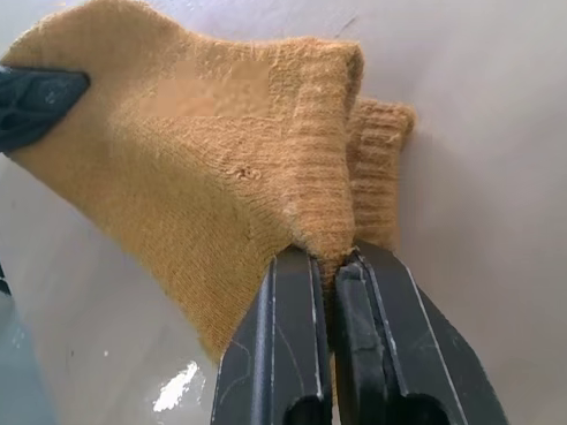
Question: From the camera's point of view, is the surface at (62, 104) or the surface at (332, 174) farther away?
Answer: surface at (62, 104)

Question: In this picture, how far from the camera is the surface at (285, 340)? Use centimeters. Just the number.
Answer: 6.3

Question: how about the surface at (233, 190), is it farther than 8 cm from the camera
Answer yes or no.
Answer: yes

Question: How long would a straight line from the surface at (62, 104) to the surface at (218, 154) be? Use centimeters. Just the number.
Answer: 9.1

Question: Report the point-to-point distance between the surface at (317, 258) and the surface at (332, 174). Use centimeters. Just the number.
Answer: 2.1

